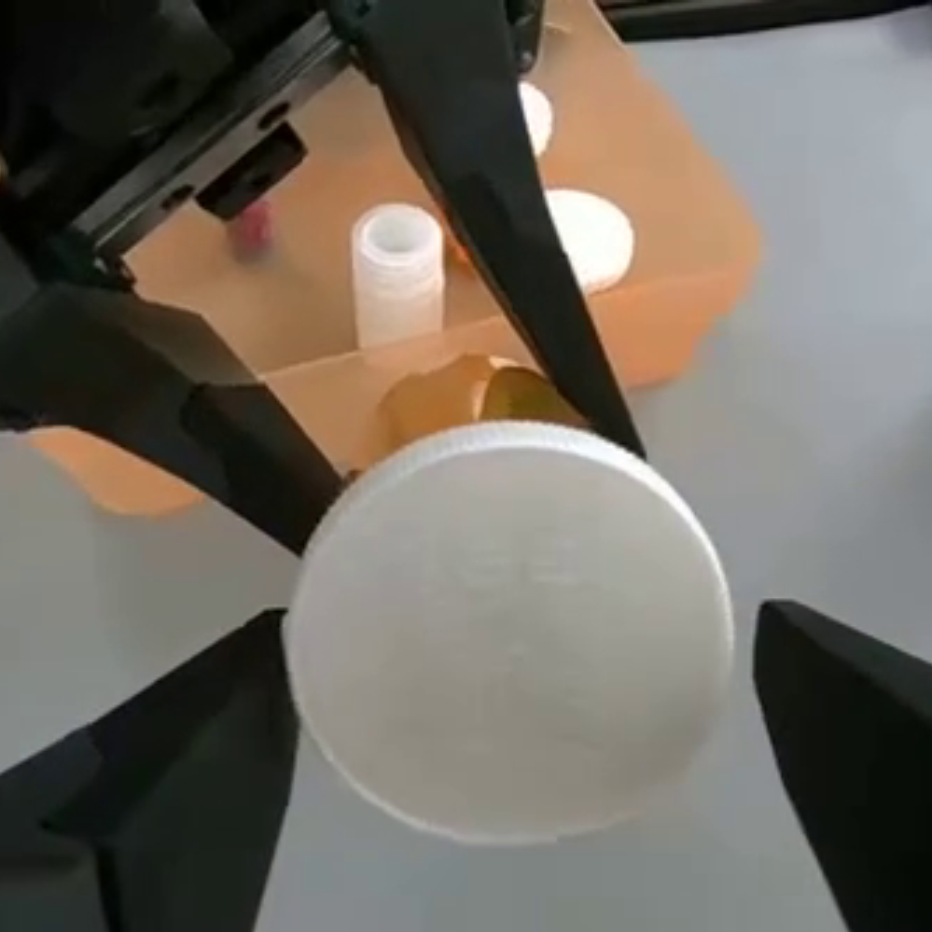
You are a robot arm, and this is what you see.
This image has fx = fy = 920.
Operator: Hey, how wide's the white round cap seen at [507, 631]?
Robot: About 4.4 centimetres
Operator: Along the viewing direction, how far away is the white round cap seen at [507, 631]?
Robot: About 9.0 centimetres
